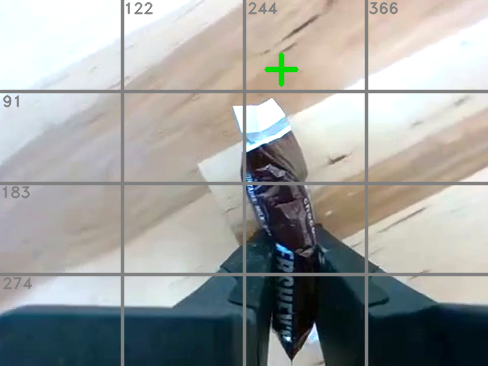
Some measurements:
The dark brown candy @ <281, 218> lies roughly 1.1 inches from the fingertips.
